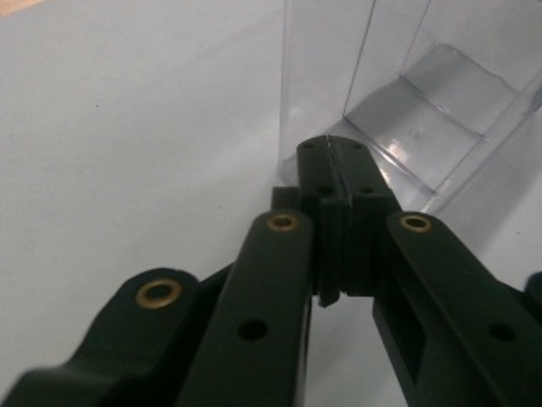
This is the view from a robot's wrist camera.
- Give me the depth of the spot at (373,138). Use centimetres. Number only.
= 15.7
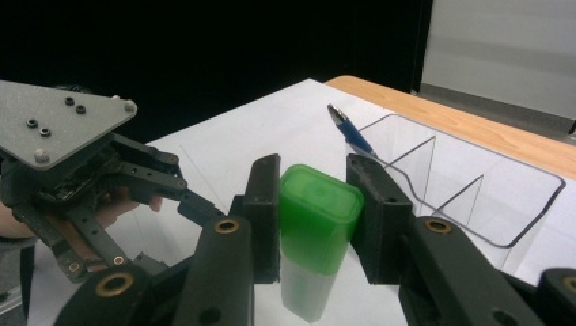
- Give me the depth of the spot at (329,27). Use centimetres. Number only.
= 128.9
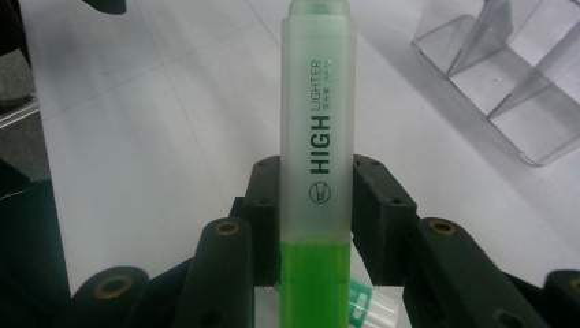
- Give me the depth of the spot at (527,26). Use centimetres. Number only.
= 21.3
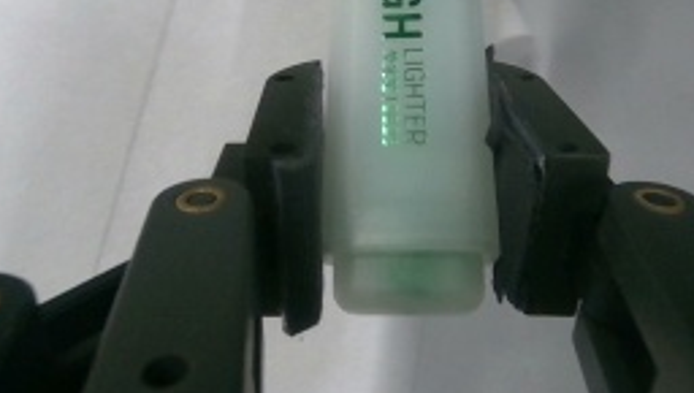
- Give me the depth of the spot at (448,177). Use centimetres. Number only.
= 7.4
